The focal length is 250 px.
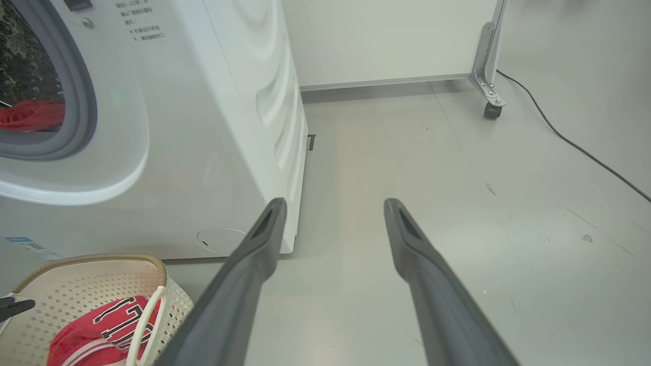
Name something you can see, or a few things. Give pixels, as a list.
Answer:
- red garment (30, 114)
- black cable (575, 145)

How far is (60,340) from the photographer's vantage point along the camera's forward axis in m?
0.347

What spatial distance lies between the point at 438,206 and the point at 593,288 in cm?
29.7

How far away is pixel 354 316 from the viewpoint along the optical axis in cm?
42.8

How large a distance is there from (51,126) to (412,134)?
0.781 metres

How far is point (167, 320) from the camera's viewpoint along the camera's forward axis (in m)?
0.345

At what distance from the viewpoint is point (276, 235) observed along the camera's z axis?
3.69 inches

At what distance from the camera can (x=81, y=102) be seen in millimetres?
267

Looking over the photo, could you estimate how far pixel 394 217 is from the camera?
10.1 cm

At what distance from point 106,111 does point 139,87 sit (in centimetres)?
8.0

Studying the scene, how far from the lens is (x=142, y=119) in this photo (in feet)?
0.892

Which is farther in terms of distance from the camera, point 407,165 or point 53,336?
point 407,165

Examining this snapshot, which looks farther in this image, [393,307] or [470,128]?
[470,128]

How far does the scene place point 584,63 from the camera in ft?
2.962

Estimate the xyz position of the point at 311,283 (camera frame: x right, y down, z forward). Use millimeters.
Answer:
(-21, 163, 478)

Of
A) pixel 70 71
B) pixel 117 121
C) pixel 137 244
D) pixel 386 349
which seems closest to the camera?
pixel 70 71

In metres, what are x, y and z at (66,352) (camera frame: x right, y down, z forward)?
(-0.372, 0.225, 0.340)

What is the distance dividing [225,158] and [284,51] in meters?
0.378
